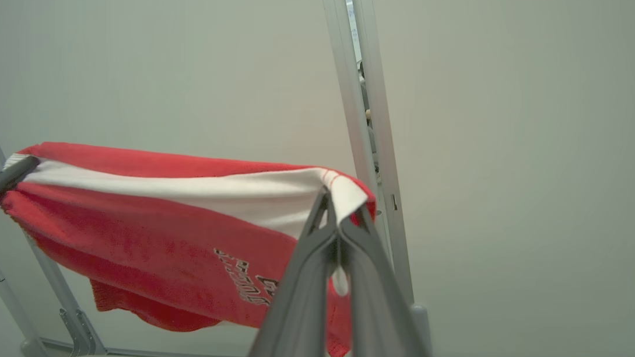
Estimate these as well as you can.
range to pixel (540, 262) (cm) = 49.5
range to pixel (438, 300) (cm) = 57.0
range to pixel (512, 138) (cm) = 45.3
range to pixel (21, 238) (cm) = 79.4
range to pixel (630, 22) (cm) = 36.2
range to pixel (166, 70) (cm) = 57.0
